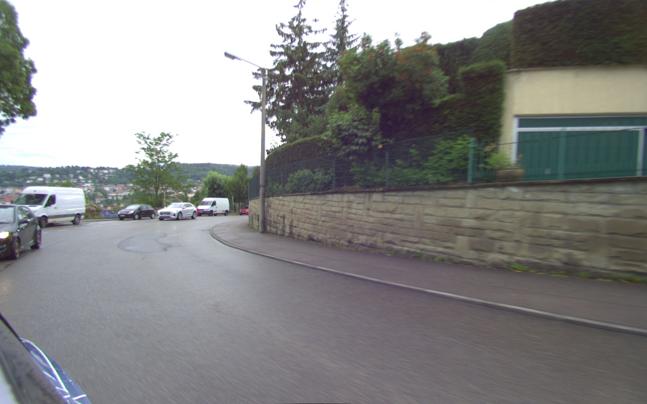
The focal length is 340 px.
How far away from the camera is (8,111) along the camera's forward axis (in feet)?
66.3

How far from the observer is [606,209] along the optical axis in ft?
19.9

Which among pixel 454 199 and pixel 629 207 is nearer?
pixel 629 207

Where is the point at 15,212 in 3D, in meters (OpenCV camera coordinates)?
(-9.57, 0.35, 10.62)

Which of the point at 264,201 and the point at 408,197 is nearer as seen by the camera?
the point at 408,197

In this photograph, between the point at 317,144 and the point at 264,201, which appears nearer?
the point at 317,144

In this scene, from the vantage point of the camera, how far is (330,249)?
10.1 metres

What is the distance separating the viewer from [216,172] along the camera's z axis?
56.6 metres

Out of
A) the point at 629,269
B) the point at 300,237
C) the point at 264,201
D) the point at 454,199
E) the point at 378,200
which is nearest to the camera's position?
the point at 629,269

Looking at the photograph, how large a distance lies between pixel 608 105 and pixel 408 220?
5.06m

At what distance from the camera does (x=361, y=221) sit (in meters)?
10.4

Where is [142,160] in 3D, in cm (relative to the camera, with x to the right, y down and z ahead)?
(-2310, -515, 4403)

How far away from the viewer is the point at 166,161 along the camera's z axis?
46.5 meters

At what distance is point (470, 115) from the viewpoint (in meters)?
8.50

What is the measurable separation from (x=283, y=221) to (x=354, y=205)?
5055mm

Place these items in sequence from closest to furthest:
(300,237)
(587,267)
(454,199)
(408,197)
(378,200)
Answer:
(587,267)
(454,199)
(408,197)
(378,200)
(300,237)

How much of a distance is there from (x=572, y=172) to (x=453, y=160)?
2612mm

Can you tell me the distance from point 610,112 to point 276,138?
61.1 feet

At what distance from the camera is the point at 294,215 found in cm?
1388

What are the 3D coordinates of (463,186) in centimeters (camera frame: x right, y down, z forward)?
(342, -33, 792)

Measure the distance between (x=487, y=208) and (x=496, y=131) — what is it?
2032 millimetres

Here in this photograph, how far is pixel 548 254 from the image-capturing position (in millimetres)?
6674

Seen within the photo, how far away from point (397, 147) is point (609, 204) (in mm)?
5403
